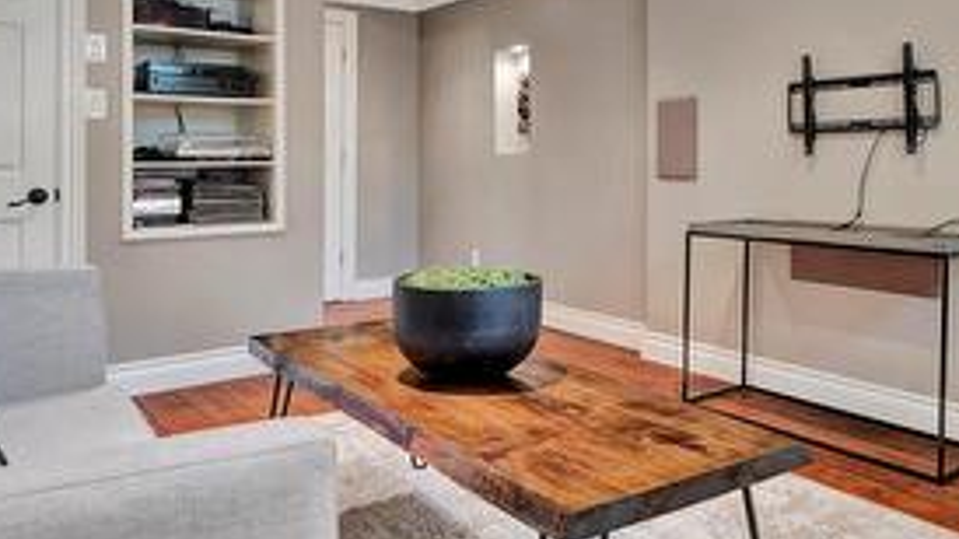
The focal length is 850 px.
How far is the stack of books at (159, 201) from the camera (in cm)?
408.8
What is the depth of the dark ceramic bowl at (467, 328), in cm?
203.5
